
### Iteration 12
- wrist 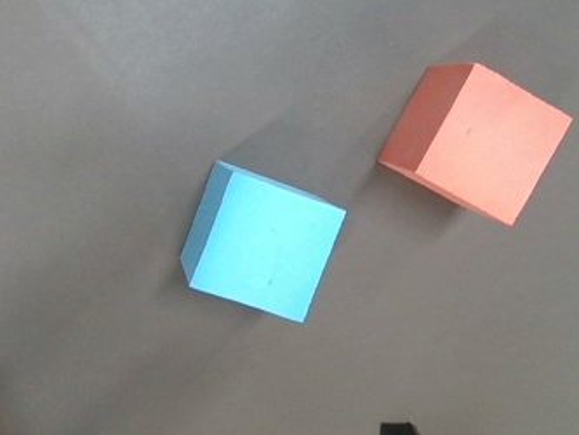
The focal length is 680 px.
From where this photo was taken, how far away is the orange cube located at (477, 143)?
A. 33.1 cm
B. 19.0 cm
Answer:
A

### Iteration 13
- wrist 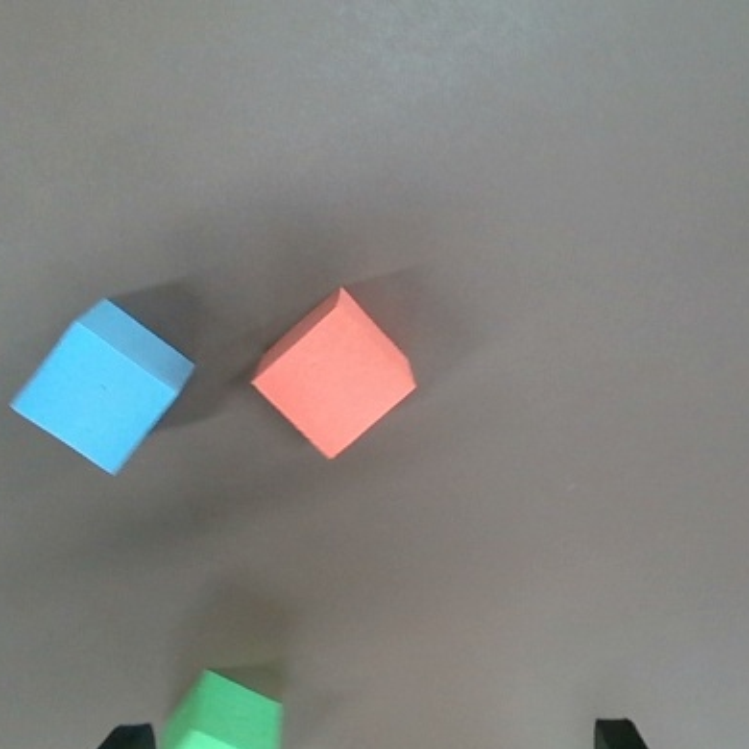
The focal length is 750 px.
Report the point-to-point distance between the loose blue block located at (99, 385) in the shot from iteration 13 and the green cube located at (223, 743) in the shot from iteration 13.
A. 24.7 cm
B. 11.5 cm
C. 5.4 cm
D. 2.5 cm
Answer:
A
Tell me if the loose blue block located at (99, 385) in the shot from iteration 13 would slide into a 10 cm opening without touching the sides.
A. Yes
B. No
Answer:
A
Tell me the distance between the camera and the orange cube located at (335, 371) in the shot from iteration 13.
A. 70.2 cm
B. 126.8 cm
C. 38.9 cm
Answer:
C
